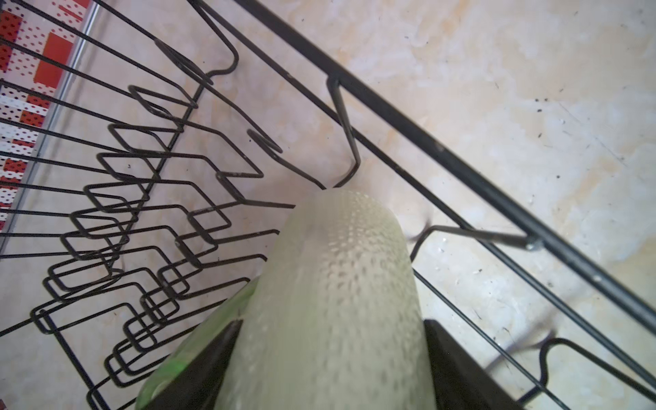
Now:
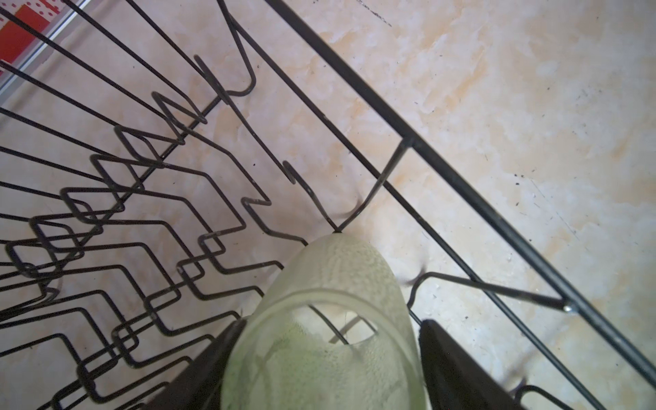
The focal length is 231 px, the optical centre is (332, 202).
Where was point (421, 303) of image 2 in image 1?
[427, 258]
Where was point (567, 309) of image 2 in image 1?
[530, 246]
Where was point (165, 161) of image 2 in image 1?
[171, 150]
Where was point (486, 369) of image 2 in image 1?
[506, 323]
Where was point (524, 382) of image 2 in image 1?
[552, 335]
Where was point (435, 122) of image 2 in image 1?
[430, 55]
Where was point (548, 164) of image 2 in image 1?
[582, 77]
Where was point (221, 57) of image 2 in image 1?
[204, 37]
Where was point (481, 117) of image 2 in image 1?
[488, 35]
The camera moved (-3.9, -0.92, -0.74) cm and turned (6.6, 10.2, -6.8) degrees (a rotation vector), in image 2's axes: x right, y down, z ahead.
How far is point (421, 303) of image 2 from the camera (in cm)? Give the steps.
In image 1: (427, 258)
Lens distortion: small, but non-square pixels can throw off triangulation
Depth ≈ 19.4 cm
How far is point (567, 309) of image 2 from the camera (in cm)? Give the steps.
In image 1: (530, 246)
Lens distortion: small, but non-square pixels can throw off triangulation
Depth ≈ 7.9 cm
